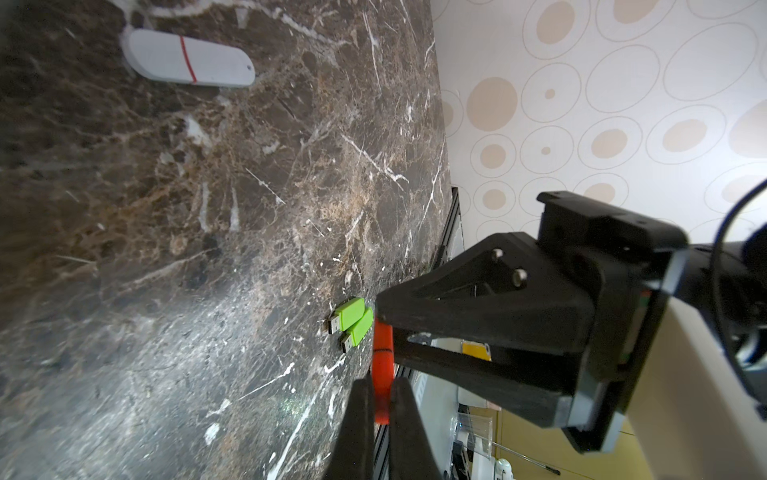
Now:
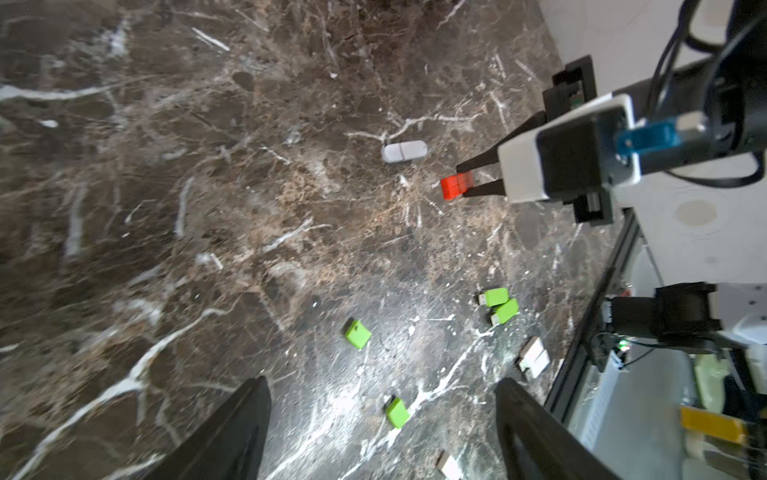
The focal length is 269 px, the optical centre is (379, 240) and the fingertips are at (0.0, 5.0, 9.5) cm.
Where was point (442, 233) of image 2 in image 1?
[281, 235]
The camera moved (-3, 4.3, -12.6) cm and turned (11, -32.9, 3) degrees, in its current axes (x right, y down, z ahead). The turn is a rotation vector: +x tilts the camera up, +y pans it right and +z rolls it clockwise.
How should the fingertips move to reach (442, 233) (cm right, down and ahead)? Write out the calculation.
In image 1: (281, 235)
Lens distortion: small
Without the rotation = (281, 235) rotated by (-11, 32.9, -3) degrees = (442, 289)
Parallax in y = 289 - 233 = 56 px
Pixels from centre = 289 - 240 = 49 px
Depth = (focal length · move down - pixels from centre · move ahead) / parallax = (269 · 4.3 - 49 · (-12.6)) / 56 = (1156.7 - (-617.4)) / 56 = 1774.1 / 56 = 31.7 cm
Right of the camera = (x - centre x) · depth / focal length = (442 - 379) · 31.7 / 269 = 7.4 cm
Down from the camera = (y - centre y) · depth / focal length = (233 - 240) · 31.7 / 269 = -0.8 cm
Offset = (right, down, depth) - fingertips = (7.4, -0.8, 31.7) - (0.0, 5.0, 9.5) = (7.4, -5.8, 22.2) cm
Between the fingers? no
